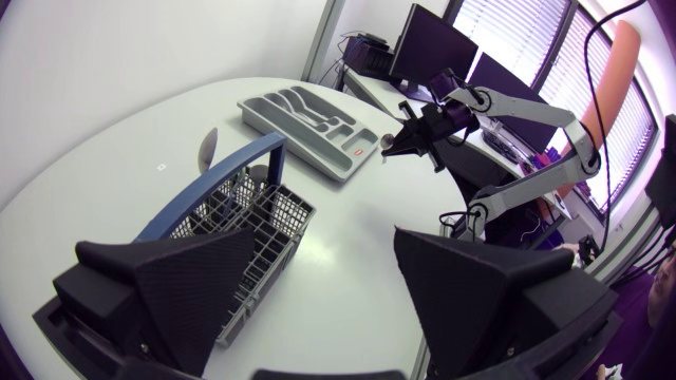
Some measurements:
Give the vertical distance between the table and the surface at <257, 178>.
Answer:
Its height is 12.4 centimetres.
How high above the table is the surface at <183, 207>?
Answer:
Its height is 21.6 centimetres.
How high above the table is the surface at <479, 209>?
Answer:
Its height is 13.8 centimetres.
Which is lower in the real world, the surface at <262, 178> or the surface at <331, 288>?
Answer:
It's the surface at <331, 288>.
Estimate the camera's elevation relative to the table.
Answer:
It's 36.4 centimetres up.
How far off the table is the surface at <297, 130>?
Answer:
Its height is 2.4 centimetres.
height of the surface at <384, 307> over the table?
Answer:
It's 0.0 centimetres up.
